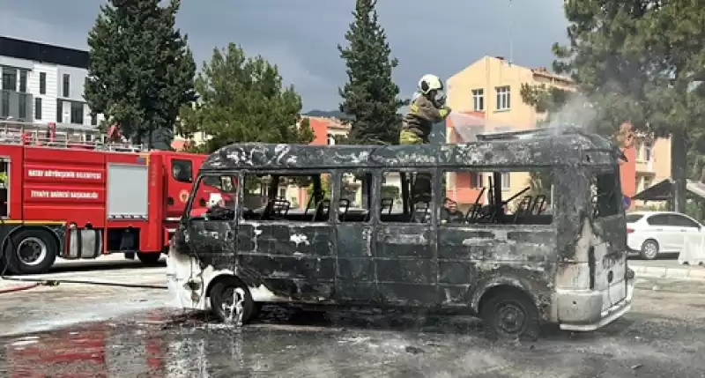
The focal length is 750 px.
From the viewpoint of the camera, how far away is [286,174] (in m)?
9.15

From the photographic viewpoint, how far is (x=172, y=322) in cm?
955

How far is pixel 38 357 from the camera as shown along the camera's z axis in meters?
7.51

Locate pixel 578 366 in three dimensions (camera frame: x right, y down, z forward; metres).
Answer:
(2.12, 1.66, 6.98)

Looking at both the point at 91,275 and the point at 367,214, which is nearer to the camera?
the point at 367,214

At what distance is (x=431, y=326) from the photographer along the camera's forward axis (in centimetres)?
916

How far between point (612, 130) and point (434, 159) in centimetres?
1532

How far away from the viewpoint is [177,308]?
10281mm

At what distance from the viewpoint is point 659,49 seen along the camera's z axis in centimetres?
2091

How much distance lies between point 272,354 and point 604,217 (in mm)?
3852

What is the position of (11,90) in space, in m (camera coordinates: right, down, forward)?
(-24.97, -7.22, 54.50)

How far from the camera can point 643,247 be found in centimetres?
2080

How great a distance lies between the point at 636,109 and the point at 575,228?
1495cm

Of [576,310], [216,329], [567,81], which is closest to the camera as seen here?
[576,310]

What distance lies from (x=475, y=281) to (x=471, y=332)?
100cm

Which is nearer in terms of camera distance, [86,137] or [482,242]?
[482,242]

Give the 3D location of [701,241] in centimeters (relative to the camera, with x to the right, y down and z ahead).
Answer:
(848, 129, 1814)

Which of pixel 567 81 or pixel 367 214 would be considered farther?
pixel 567 81

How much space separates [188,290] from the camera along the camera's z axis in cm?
945

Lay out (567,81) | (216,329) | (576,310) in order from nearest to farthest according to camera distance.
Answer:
(576,310), (216,329), (567,81)

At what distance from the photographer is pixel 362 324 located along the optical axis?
30.7 ft

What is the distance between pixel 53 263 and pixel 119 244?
147 cm

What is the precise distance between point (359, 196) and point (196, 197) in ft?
7.27
